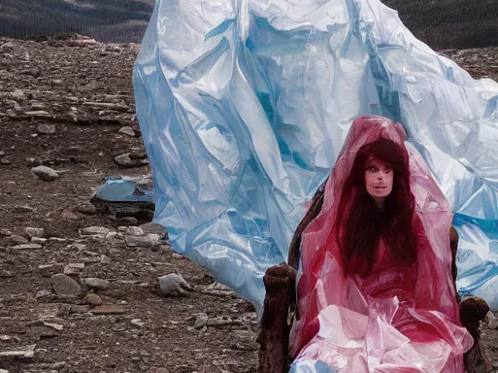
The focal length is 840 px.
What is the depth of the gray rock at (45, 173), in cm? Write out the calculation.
Edges: (31, 168), (58, 178)
Actual size ≈ 20.3 cm
Size in the image = √((58 − 31)² + (178 − 168)²) = 29 px
Depth = focal length × actual size / size in the image = 840 × 20.3 / 29 = 588.0 cm
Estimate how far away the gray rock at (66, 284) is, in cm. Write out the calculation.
Edges: (51, 286), (80, 286)
Actual size ≈ 15.3 cm
Size in the image = 80 − 51 = 29 px
Depth = focal length × actual size / size in the image = 840 × 15.3 / 29 = 443.2 cm
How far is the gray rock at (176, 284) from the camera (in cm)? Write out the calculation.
Edges: (158, 285), (190, 285)
Actual size ≈ 16.7 cm
Size in the image = 190 − 158 = 32 px
Depth = focal length × actual size / size in the image = 840 × 16.7 / 32 = 438.4 cm
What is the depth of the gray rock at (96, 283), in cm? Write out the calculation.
Edges: (83, 280), (108, 287)
Actual size ≈ 13.6 cm
Size in the image = √((108 − 83)² + (287 − 280)²) = 26 px
Depth = focal length × actual size / size in the image = 840 × 13.6 / 26 = 439.4 cm
